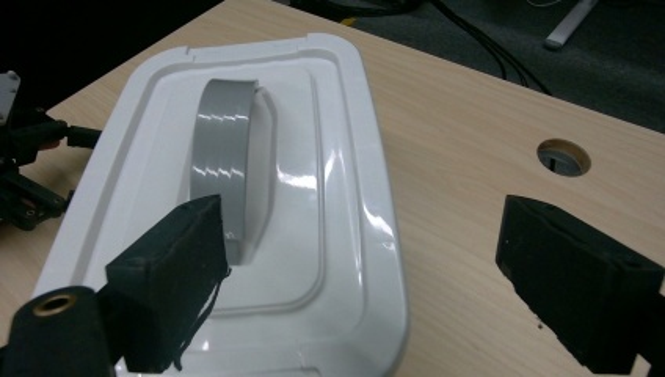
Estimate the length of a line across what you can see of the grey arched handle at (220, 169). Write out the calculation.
Real span ≈ 2.7 cm
Endpoints: (192, 167), (245, 172)
Span in the image = √((245 − 192)² + (172 − 167)²) = 53 px
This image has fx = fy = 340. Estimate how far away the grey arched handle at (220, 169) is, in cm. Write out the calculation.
Distance from the camera = focal length × real span / span in the image = 340 × 2.7 / 53 = 17.3 cm
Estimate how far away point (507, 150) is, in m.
0.354
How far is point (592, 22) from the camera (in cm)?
149.5
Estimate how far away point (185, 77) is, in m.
0.247
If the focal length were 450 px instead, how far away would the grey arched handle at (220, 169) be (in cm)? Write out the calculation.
Distance from the camera = focal length × real span / span in the image = 450 × 2.7 / 53 = 22.9 cm
